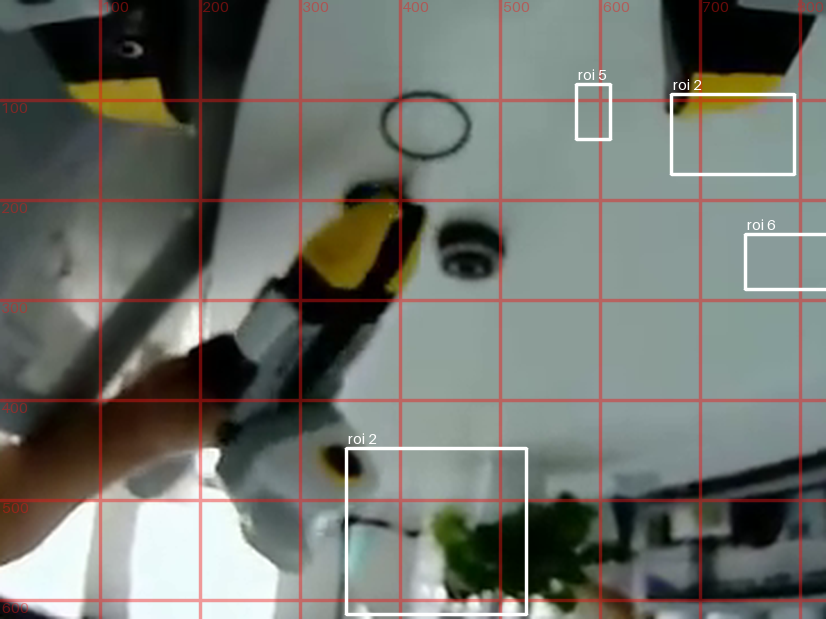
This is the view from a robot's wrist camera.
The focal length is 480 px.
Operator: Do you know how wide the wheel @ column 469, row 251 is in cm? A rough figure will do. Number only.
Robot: 4
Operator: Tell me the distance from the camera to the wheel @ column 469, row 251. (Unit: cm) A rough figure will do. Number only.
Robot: 29
